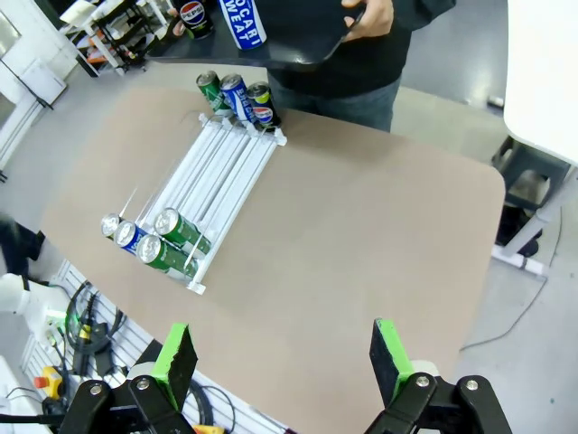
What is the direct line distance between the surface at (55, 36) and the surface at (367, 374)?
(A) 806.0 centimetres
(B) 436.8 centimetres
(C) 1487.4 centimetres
(B)
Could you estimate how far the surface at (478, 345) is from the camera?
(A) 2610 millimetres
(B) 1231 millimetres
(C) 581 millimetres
(B)
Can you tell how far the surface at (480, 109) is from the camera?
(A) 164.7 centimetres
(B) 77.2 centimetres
(A)
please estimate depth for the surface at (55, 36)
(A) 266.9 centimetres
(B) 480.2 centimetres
(A)
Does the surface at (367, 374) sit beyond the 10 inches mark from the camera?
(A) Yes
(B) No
(A)
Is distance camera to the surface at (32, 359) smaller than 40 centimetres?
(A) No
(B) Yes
(A)
